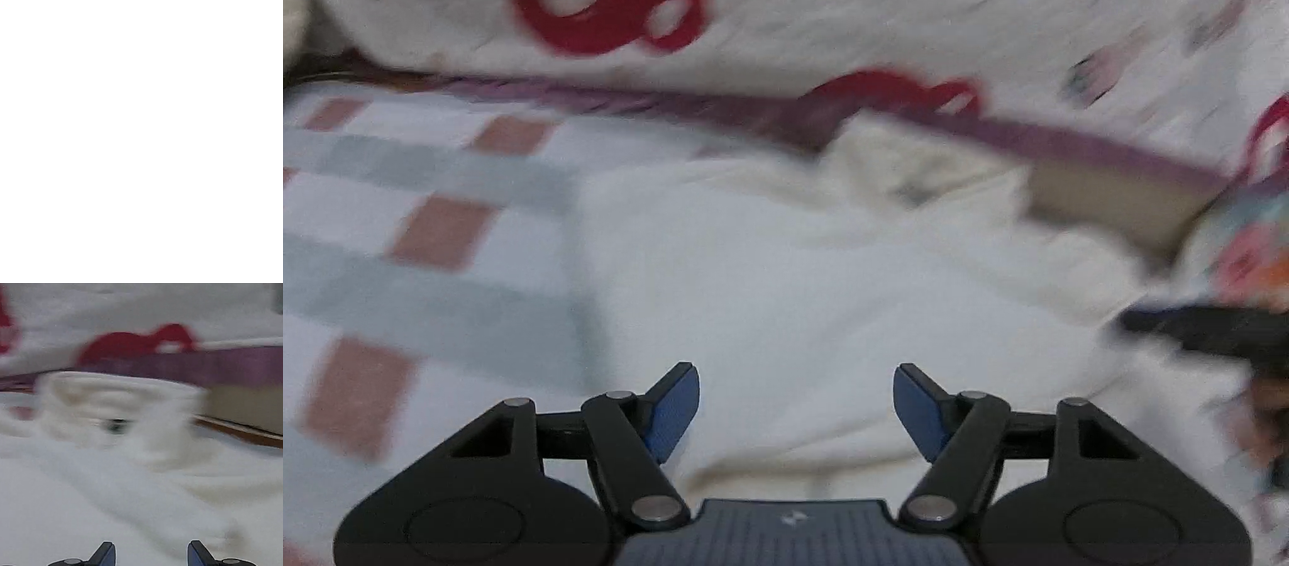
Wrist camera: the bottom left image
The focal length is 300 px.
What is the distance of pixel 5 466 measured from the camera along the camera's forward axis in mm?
299

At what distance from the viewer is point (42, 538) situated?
21.4cm

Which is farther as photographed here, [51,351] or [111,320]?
[51,351]

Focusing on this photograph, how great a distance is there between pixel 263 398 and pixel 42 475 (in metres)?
0.26

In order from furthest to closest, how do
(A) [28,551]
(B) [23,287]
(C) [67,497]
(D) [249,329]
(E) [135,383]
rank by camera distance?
(B) [23,287] → (E) [135,383] → (D) [249,329] → (C) [67,497] → (A) [28,551]

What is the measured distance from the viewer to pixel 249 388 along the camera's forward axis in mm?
350

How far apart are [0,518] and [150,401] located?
20.9cm

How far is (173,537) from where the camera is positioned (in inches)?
7.71

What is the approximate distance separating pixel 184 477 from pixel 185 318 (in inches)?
7.60

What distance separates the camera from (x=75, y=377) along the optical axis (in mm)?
380

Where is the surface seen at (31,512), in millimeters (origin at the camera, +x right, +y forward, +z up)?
(-94, 239, -72)

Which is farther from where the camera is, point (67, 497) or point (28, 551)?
point (67, 497)

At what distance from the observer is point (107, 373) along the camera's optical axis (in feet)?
1.42

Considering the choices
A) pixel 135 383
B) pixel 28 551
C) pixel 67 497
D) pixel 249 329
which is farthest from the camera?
pixel 135 383

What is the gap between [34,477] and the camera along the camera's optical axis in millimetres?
280

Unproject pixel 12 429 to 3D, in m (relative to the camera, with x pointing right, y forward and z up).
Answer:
(-0.157, 0.352, -0.001)

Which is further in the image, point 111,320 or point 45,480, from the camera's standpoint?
point 111,320

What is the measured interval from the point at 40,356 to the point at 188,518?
372mm

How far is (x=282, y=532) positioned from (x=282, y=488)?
0.04m

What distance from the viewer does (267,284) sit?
285mm

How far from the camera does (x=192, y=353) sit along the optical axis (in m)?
0.36

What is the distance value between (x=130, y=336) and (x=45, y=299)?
0.15 meters

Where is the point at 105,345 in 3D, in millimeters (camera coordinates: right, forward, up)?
(-49, 410, 109)
